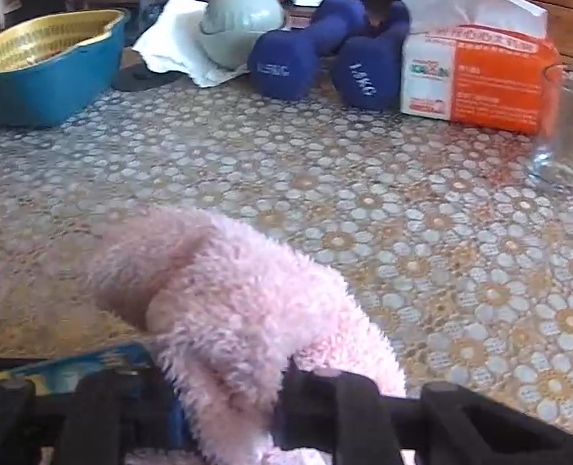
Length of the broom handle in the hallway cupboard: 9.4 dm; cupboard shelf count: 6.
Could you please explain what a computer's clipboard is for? A clipboard temporarily holds copied or cut data so that it can be pasted elsewhere.
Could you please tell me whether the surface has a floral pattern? Yes, it does.
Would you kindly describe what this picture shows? A gripper holds a fluffy piece of fabric over a flower-patterned surface, with various household items towards the back.
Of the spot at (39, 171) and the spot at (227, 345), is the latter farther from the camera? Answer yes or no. No
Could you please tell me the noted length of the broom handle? The broom handle's noted length is 9.4 dm.
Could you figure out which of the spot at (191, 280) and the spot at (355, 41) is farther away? The spot at (355, 41)
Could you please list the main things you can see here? Pink fluffy cloth, dumbbells, tissue pack, basket, patterned tabletop
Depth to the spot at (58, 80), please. 17.3 in
